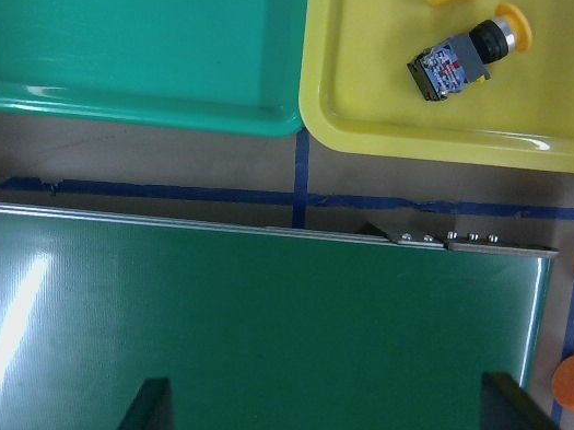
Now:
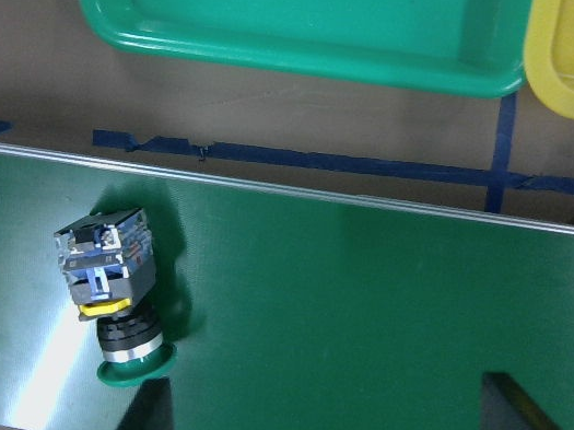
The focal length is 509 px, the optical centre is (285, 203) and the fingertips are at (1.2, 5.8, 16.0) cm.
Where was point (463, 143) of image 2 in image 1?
[270, 173]
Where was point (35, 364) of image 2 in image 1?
out of view
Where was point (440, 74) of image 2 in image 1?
[238, 121]
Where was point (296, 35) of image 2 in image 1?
[127, 91]
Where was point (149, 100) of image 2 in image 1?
[2, 147]
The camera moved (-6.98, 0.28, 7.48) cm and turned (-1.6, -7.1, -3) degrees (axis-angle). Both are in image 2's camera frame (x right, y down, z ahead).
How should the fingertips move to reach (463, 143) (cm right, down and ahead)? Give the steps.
In image 1: (270, 173)
Lens distortion: small
Corrected for the turn = (270, 173) rotated by (1.6, 7.1, 3) degrees = (335, 159)
Disparity in x = 335 - 463 = -128 px
Pixels from centre = 335 - 285 = 50 px
Depth = (focal length * move right - pixels from centre * move ahead) / disparity = (509 * (-6.98) - 50 * 7.48) / (-128) = (-3552.82 - 374) / (-128) = -3926.82 / (-128) = 30.7 cm
Right of the camera = (x - centre x) * depth / focal length = (463 - 285) * 30.7 / 509 = 10.7 cm
Down from the camera = (y - centre y) * depth / focal length = (143 - 203) * 30.7 / 509 = -3.6 cm
From the fingertips = (right, down, depth) - fingertips = (10.7, -3.6, 30.7) - (1.2, 5.8, 16.0) = (9.5, -9.4, 14.7) cm
Between the fingers? no
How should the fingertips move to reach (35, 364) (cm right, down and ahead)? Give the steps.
In image 1: out of view, so can't triangulate
Depth by eye ≈ 26.8 cm
Right of the camera = (x - centre x) * depth / focal length = (35 - 285) * 26.8 / 509 = -13.2 cm
Down from the camera = (y - centre y) * depth / focal length = (364 - 203) * 26.8 / 509 = 8.5 cm
From the fingertips = (right, down, depth) - fingertips = (-13.2, 8.5, 26.8) - (1.2, 5.8, 16.0) = (-14.4, 2.7, 10.8) cm
Between the fingers? no
